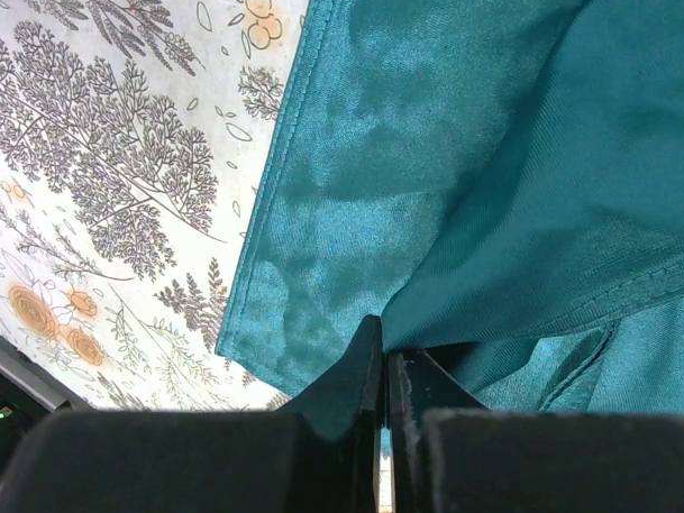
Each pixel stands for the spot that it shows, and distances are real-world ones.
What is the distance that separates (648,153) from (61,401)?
0.401m

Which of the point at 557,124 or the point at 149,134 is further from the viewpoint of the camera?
the point at 149,134

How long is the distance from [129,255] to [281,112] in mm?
124

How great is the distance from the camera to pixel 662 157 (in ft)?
0.336

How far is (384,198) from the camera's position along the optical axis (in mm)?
166

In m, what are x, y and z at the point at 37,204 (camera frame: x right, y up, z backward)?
(-0.154, 0.026, -0.262)

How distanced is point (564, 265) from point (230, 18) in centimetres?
13.0

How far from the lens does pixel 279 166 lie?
179mm

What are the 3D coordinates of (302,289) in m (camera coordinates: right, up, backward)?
(-0.016, -0.013, -0.203)

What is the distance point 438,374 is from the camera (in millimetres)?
93

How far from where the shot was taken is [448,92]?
140 mm

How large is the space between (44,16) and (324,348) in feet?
0.561

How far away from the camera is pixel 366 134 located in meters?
0.158

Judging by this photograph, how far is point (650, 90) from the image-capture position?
0.350 feet

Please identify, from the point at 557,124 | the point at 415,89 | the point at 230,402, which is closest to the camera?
the point at 557,124

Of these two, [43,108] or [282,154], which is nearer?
[282,154]

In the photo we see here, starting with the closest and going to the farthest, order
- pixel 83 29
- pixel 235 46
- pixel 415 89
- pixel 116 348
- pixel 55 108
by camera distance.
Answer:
pixel 415 89, pixel 235 46, pixel 83 29, pixel 55 108, pixel 116 348

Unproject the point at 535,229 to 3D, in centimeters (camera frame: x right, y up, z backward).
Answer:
(4.4, 0.6, -10.8)

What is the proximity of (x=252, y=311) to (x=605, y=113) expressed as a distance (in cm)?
16.4

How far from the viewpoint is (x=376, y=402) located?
0.278 ft

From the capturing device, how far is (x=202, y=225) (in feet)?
0.703

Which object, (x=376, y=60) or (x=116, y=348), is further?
(x=116, y=348)
